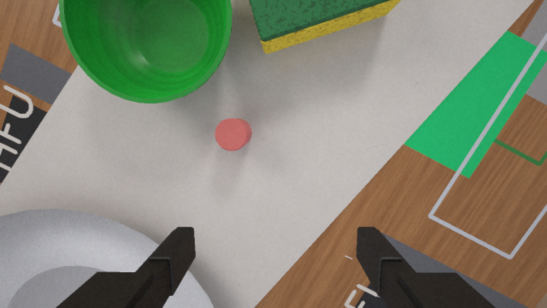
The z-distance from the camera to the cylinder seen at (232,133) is seven inches.
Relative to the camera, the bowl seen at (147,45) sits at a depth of seven inches.
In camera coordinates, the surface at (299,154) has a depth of eight inches.
